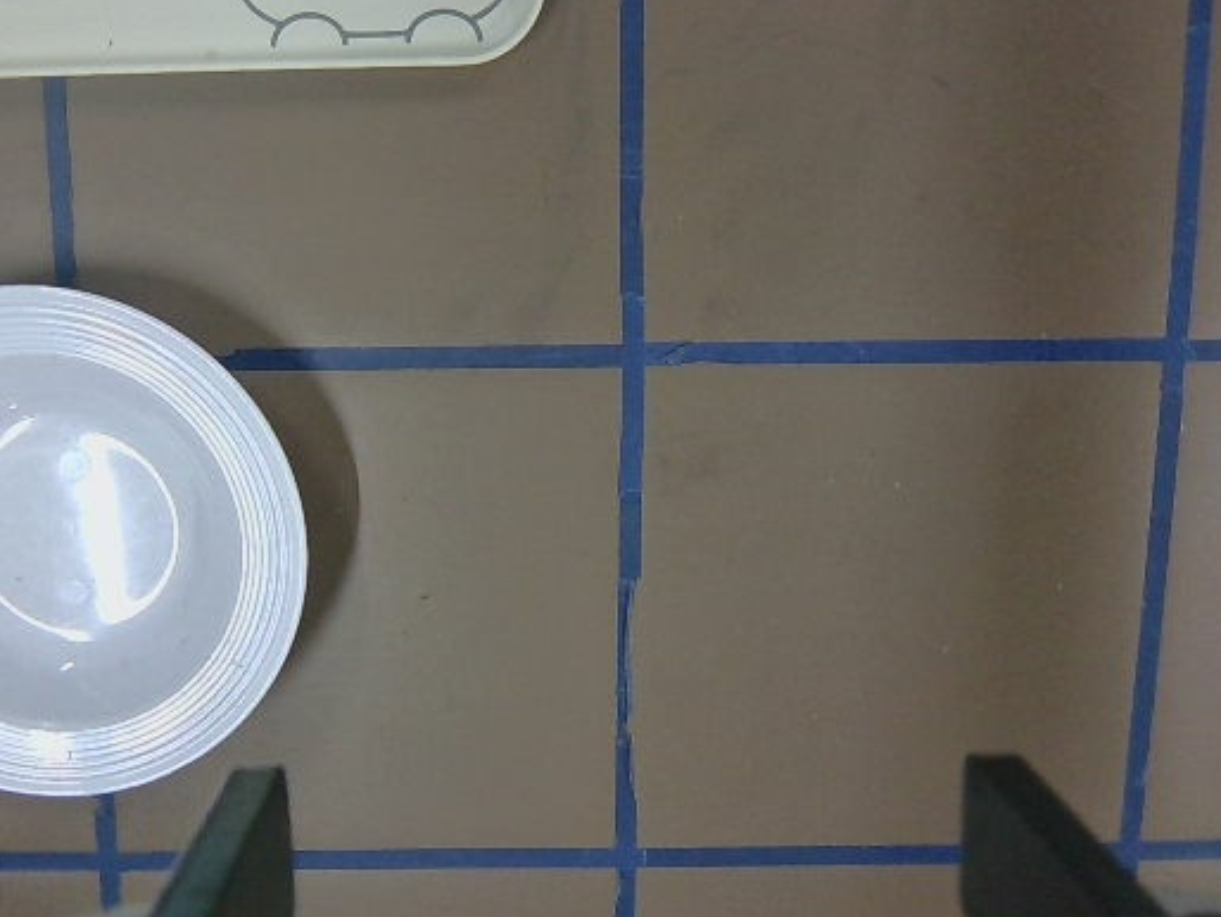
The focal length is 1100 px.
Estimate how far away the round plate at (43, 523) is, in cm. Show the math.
Actual span ≈ 22.3 cm
Opposite edges: (43, 288), (43, 794)
Span in pixels = 794 − 288 = 506 px
Distance = focal length × actual span / span in pixels = 1100 × 22.3 / 506 = 48.5 cm
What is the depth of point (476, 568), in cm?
49.6
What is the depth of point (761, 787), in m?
0.512
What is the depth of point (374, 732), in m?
0.508
